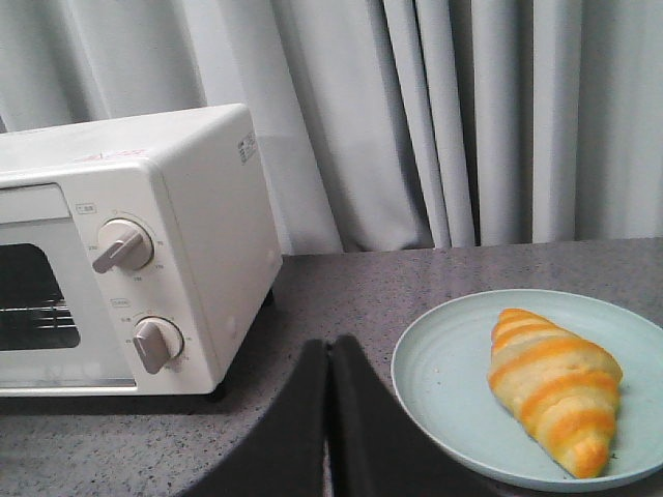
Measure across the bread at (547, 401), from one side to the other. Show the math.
Real size ~ 7.3 cm
Edges: (530, 436), (580, 337)
Size in pixels = sqrt((580 - 530)**2 + (436 - 337)**2) = 111 px
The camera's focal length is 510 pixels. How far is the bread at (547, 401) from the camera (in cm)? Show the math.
Distance = focal length * real size / size in pixels = 510 * 7.3 / 111 = 33.5 cm
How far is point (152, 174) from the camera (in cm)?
32.3
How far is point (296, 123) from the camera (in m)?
0.594
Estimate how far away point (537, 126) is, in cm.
54.5
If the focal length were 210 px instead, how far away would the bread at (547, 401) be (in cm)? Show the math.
Distance = focal length * real size / size in pixels = 210 * 7.3 / 111 = 13.8 cm
